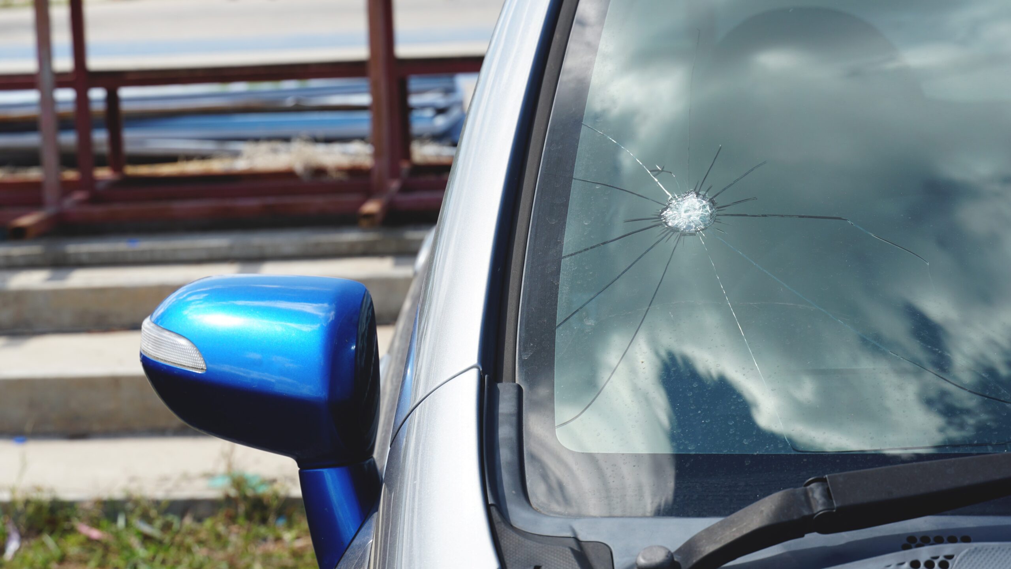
> what is distance between the mirror housing at (280, 382) and the red painted metal post at (114, 130)
2.47 metres
> The red painted metal post at (114, 130): less than 2 metres from camera?
Nope
> In this picture, how far from the camera is pixel (17, 270)?
2.64 metres
> Which one's further back, pixel (547, 147) or pixel (23, 379)?
Pixel (23, 379)
> How far away from the viewer does the mirror housing sit?
1.02 metres
> What is the distance between the camera and pixel (978, 158)?
1.02 metres
